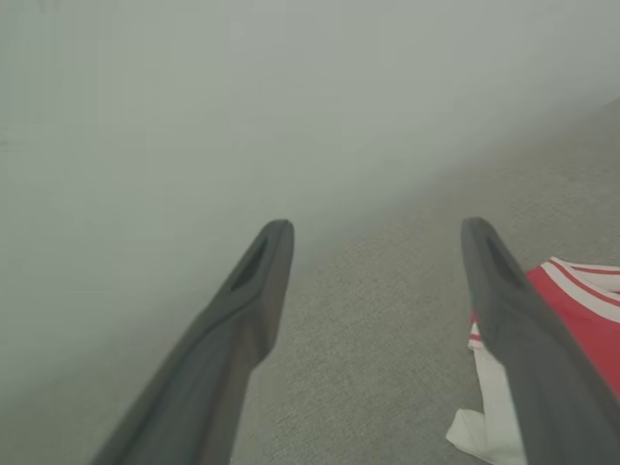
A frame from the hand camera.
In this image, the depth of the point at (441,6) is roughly 48 cm.
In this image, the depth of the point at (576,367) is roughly 6 cm.
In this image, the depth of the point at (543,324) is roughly 7 cm.
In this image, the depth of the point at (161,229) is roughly 53 cm.
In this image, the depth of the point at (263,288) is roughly 9 cm.
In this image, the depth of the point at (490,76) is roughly 56 cm.
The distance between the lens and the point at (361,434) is 26 cm.
